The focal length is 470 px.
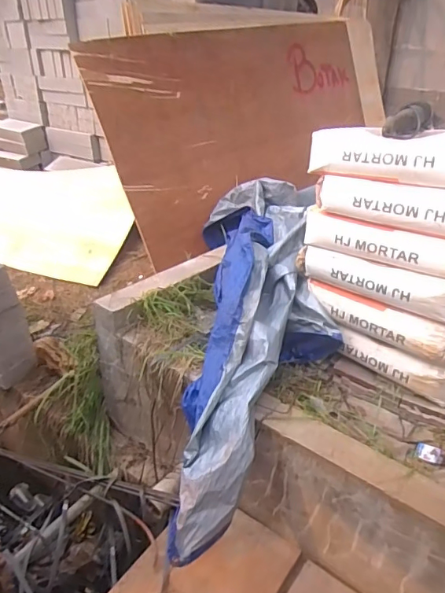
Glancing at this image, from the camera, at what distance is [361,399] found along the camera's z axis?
5.023ft

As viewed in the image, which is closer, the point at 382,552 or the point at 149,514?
the point at 382,552

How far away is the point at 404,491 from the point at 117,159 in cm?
173.3

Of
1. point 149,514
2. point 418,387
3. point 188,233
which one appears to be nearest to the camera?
point 418,387

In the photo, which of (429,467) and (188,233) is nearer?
(429,467)

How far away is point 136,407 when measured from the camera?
1.86 m

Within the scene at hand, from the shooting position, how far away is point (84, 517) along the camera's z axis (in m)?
2.06

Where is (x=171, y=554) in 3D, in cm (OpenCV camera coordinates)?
(-13.1, 65.9, 118.8)

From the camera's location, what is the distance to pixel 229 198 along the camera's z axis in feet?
7.96

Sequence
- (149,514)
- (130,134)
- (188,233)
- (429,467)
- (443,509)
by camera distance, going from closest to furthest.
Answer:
(443,509) < (429,467) < (149,514) < (130,134) < (188,233)

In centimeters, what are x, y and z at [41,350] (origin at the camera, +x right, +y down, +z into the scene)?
(-85.7, 25.5, 220.4)

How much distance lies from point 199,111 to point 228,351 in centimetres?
142.2

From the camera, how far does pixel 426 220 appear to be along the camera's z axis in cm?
126.1

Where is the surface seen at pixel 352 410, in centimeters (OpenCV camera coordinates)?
(40.9, 36.0, 146.6)

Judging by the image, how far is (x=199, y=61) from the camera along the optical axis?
7.578 feet

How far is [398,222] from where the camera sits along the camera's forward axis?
1314 mm

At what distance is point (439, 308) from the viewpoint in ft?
4.30

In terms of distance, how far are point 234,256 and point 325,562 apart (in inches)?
40.11

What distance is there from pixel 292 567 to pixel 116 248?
196.5 centimetres

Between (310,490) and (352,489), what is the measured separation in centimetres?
15.0

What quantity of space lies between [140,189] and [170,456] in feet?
3.98

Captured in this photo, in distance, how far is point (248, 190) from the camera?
94.26 inches

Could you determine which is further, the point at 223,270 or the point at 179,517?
the point at 223,270
